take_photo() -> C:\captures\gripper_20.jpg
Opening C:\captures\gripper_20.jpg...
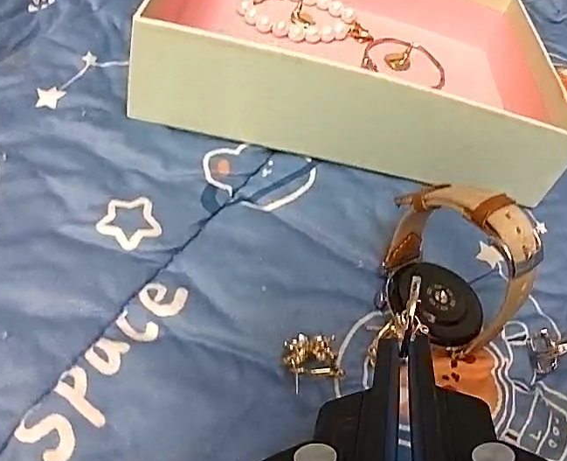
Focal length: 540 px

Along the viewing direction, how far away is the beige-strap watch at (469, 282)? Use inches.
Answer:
8.2
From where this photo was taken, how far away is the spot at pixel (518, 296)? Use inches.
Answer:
6.4
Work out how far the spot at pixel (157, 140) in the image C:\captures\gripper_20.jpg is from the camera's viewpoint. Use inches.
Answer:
8.4
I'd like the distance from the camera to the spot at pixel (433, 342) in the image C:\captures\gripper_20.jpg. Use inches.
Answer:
7.2
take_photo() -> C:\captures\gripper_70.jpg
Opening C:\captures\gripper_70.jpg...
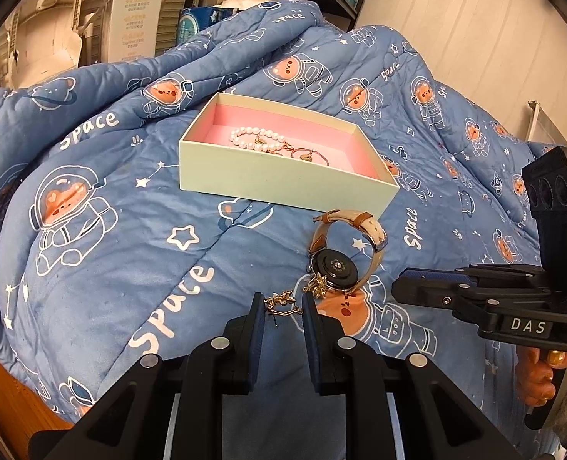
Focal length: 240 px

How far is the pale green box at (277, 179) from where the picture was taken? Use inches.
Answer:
7.6
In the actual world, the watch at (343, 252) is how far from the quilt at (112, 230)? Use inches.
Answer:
7.3
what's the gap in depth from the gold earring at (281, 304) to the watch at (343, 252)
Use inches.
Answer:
2.0
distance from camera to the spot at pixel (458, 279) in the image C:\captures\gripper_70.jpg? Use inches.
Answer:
4.9
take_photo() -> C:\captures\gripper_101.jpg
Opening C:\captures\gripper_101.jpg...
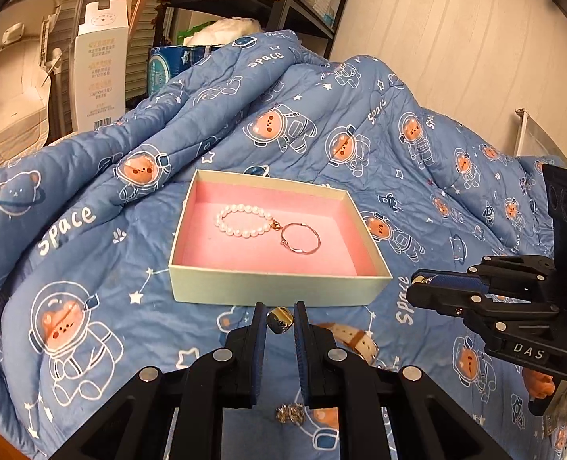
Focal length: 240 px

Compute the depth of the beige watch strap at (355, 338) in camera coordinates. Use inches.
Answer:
6.0
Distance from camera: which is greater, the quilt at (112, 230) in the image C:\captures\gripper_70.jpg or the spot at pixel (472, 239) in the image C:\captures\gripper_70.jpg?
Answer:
spot at pixel (472, 239) in the image C:\captures\gripper_70.jpg
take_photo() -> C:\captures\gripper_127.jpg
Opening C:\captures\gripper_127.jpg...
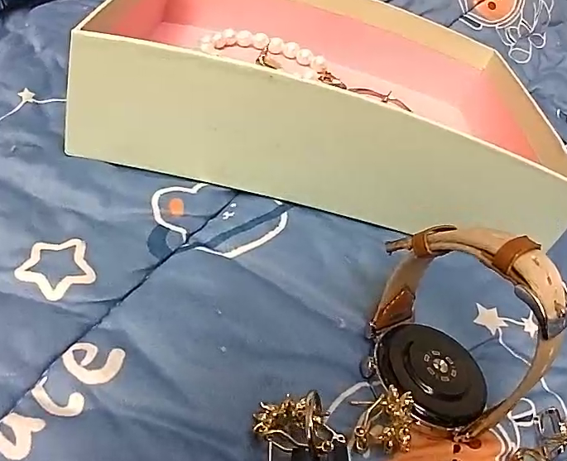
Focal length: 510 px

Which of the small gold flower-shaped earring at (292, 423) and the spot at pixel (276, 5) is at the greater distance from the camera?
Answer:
spot at pixel (276, 5)
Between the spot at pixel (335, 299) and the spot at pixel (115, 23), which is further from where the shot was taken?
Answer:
spot at pixel (115, 23)
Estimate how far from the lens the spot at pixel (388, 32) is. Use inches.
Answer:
11.1
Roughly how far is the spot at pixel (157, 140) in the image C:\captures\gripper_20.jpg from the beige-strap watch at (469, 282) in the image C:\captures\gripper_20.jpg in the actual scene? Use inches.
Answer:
5.5
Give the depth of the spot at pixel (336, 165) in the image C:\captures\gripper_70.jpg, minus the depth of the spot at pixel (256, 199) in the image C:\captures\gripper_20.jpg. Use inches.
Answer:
3.4
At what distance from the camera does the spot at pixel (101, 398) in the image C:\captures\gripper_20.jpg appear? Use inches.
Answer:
5.7
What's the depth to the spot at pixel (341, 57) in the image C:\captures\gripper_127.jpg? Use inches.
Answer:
11.6
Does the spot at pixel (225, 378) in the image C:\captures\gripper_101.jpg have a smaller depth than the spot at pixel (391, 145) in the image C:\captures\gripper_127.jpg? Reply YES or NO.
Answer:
YES.
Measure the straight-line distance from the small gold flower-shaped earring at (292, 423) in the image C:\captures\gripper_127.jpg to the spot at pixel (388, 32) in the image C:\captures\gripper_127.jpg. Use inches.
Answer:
9.5
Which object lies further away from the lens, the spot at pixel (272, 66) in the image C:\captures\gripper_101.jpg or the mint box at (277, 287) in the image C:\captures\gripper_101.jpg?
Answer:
spot at pixel (272, 66) in the image C:\captures\gripper_101.jpg
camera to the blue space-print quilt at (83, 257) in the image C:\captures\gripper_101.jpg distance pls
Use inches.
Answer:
6.7
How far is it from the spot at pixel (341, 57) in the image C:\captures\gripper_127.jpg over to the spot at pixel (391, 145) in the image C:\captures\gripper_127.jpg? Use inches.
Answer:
5.9
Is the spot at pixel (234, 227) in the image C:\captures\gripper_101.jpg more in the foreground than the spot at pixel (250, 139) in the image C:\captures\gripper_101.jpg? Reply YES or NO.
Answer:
YES.
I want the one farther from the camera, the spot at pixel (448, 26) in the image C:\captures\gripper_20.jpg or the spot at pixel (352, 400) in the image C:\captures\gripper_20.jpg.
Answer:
spot at pixel (448, 26) in the image C:\captures\gripper_20.jpg
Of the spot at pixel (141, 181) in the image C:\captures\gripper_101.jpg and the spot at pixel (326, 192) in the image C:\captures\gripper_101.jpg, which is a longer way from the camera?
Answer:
spot at pixel (326, 192) in the image C:\captures\gripper_101.jpg
